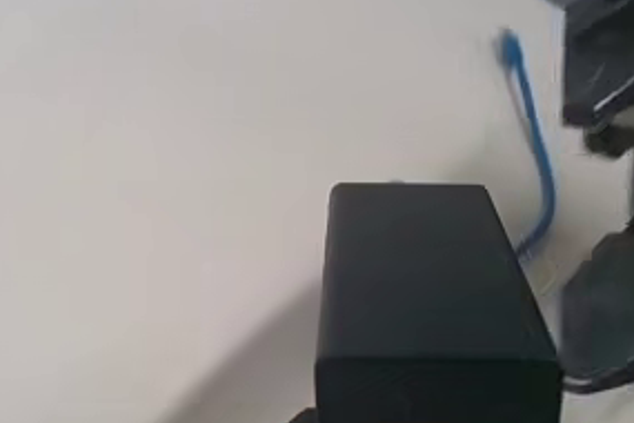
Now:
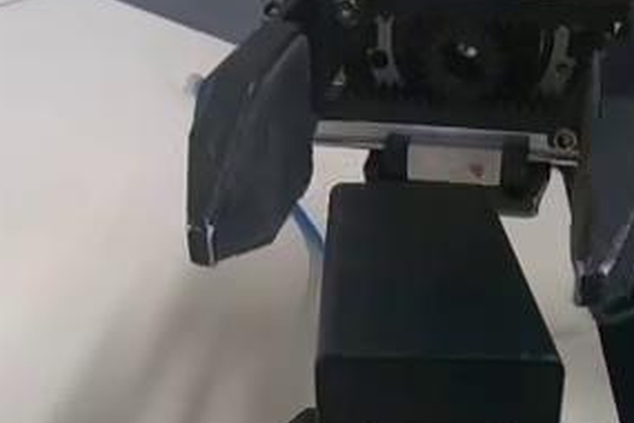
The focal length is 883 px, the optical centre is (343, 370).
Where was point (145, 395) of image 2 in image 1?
hidden
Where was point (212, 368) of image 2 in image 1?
hidden
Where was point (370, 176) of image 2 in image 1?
out of view
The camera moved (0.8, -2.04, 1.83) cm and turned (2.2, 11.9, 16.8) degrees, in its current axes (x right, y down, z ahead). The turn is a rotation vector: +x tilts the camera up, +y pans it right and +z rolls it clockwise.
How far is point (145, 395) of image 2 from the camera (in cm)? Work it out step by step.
Same point in image 1: hidden, so can't triangulate
Estimated depth ~ 26.8 cm
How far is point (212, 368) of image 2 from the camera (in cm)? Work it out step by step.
Same point in image 1: hidden, so can't triangulate
Estimated depth ~ 29.0 cm
